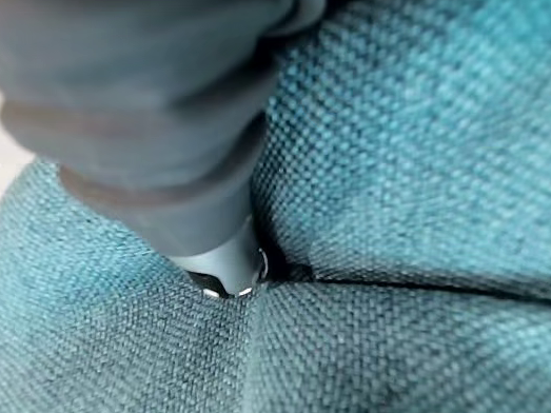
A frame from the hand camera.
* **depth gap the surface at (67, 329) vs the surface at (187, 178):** 2.3 cm
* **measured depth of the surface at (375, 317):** 7.9 cm
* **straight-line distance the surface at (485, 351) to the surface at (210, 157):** 7.3 cm
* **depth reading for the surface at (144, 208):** 7.4 cm
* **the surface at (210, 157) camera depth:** 6.6 cm
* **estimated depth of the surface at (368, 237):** 8.4 cm
